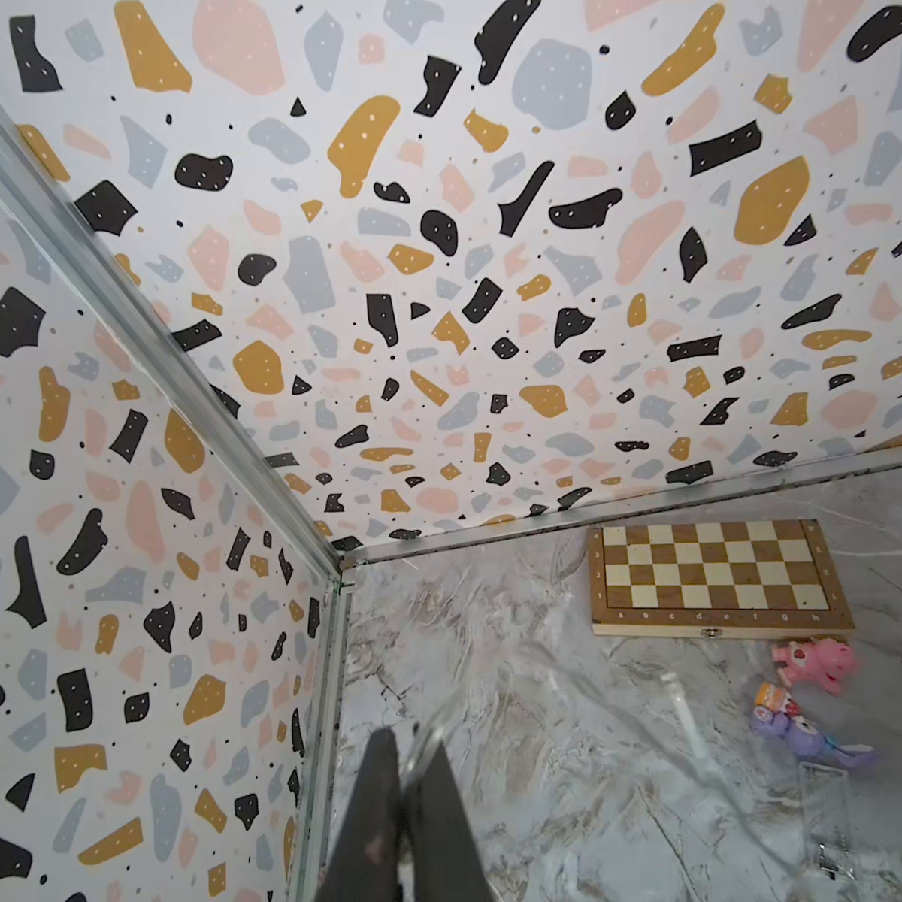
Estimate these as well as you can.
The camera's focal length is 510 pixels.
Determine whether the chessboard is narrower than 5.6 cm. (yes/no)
No.
